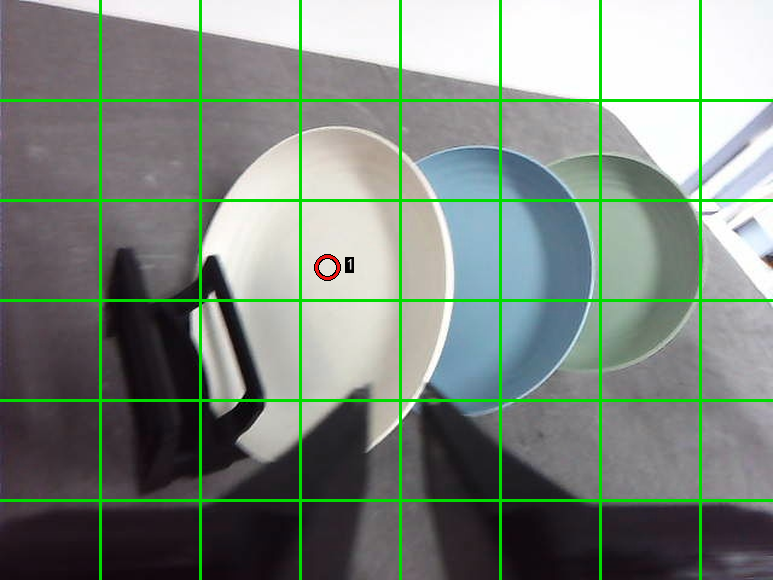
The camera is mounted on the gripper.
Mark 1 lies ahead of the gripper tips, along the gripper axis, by 9 inches.
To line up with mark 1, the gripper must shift left.
